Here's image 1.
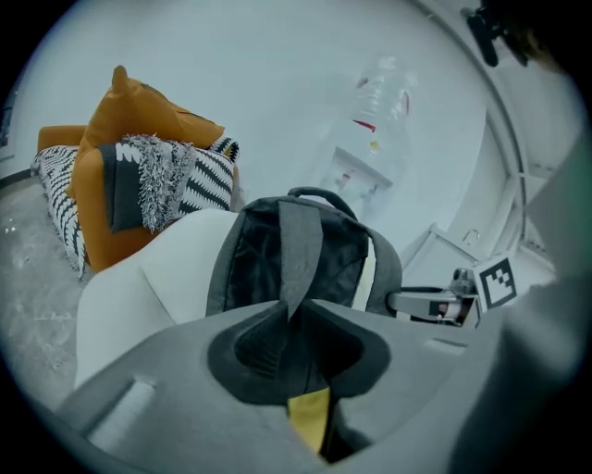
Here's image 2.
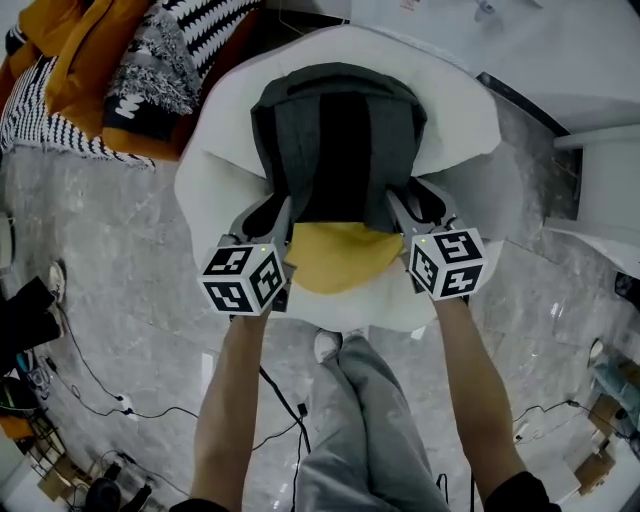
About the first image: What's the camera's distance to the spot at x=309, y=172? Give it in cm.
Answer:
70.8
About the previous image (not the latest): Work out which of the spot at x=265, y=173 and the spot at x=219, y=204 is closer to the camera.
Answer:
spot at x=219, y=204
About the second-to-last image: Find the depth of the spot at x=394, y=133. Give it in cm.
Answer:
60.4
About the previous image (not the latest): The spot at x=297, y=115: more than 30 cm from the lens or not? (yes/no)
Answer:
yes
